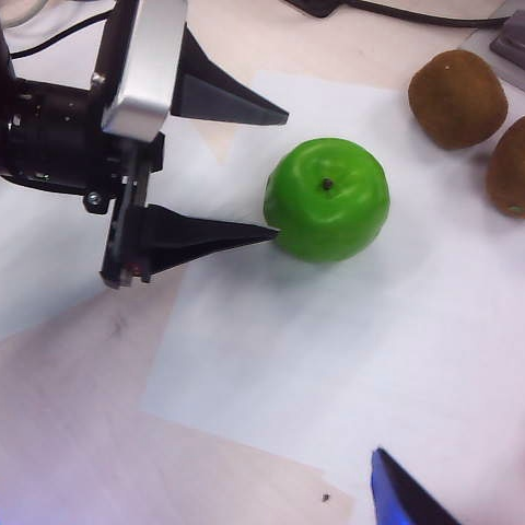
lateral correction for the kiwi at (458, 103) - right
gripper advance needed to reach the kiwi at (458, 103) - 11.5 in
